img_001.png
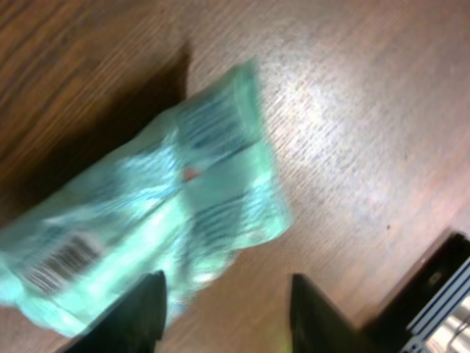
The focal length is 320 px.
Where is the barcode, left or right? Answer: Left
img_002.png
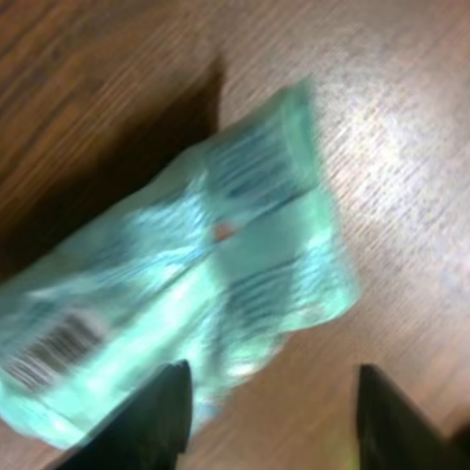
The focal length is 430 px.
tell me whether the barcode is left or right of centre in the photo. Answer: Left
